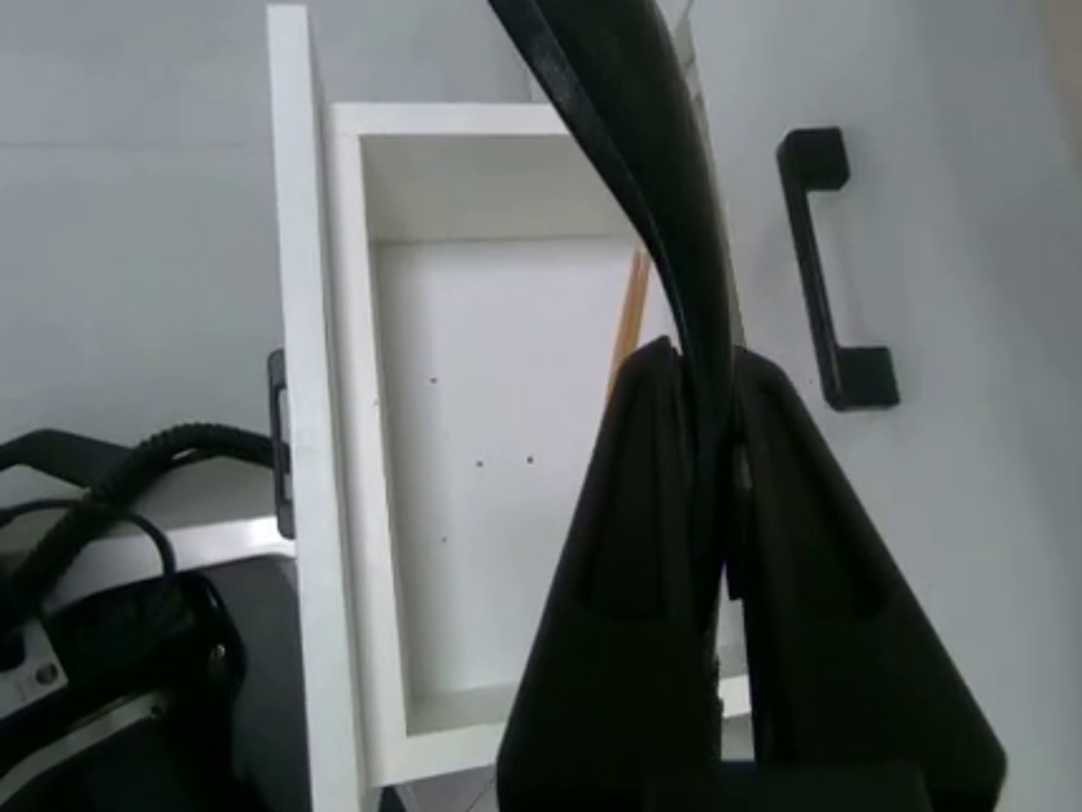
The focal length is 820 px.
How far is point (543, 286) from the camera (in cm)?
55.6
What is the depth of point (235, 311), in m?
0.846
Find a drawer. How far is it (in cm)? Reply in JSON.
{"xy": [455, 230], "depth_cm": 53.6}
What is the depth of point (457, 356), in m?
0.537
